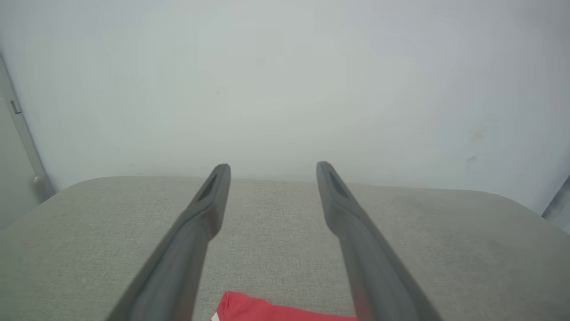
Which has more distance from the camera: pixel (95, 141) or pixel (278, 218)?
pixel (95, 141)
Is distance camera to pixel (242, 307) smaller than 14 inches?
yes
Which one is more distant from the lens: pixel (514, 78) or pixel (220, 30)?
pixel (514, 78)
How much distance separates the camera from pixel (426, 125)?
26.7 inches
